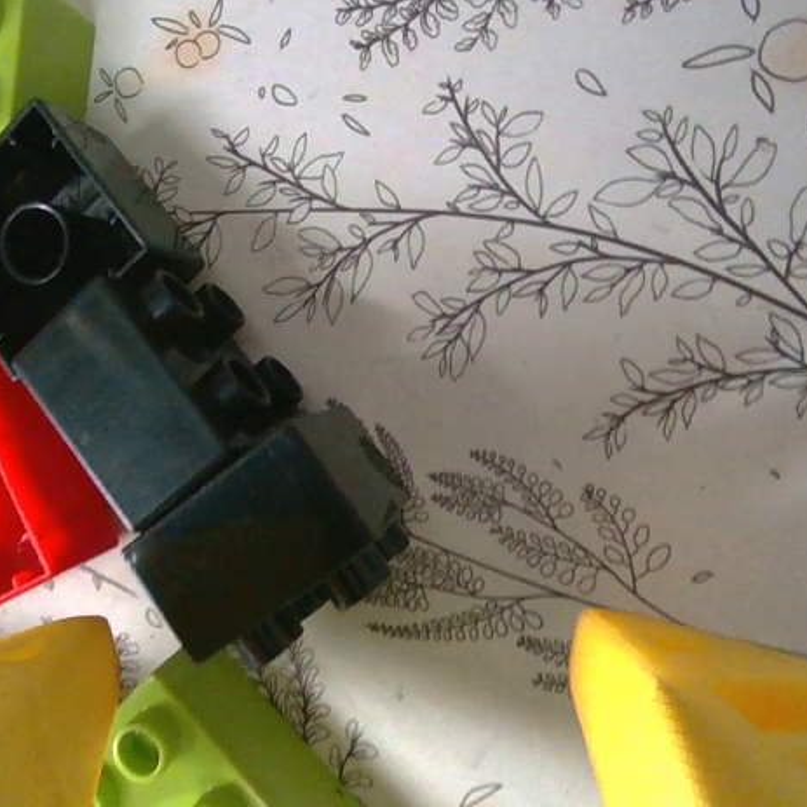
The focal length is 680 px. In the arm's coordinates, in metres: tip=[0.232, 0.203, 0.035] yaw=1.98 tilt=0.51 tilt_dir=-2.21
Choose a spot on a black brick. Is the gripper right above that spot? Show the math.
Black brick: at (210, 476)
Going straight down, the gripper lands at: (380, 596)
Offset right in the picture ≈ -0.017 m
Offset up in the picture ≈ 0.024 m
Picture right, in the arm's axes = (cos(yaw), sin(yaw)) = (cos(1.98), sin(1.98)) = (-0.398, 0.917)
Picture up, in the arm's axes = (-sin(yaw), cos(yaw)) = (-0.917, -0.398)
Move = offset right × picture right + offset up × picture up = -0.017 × (-0.398, 0.917) + 0.024 × (-0.917, -0.398) = (-0.015, -0.025) m
Goal = tip + move = (0.232, 0.203) + (-0.015, -0.025) = (0.217, 0.178) m
Distance to move = √((-0.015)² + (-0.025)²) = 0.029 m
Lined up (within 0.02 m)? 0.029 ≥ 0.02, so no
